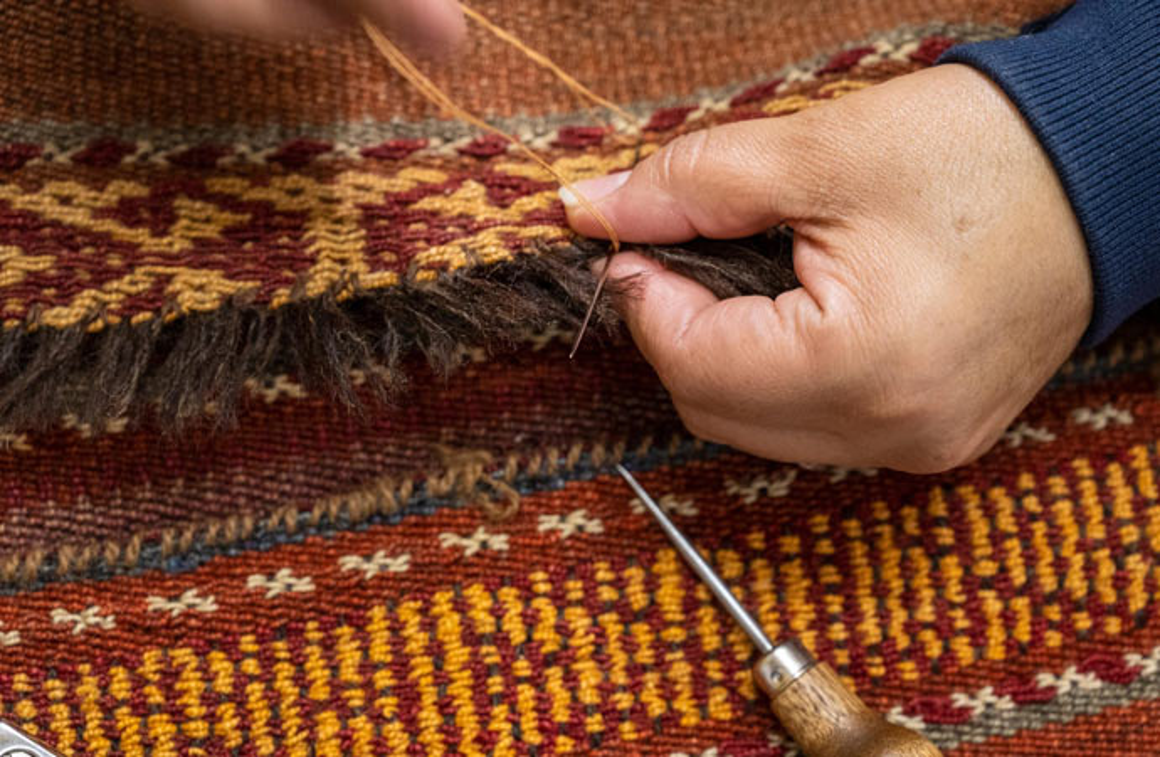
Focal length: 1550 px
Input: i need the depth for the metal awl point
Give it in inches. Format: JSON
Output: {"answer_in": 16.1}
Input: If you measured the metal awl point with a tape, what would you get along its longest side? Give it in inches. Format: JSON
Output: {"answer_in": 2.5}
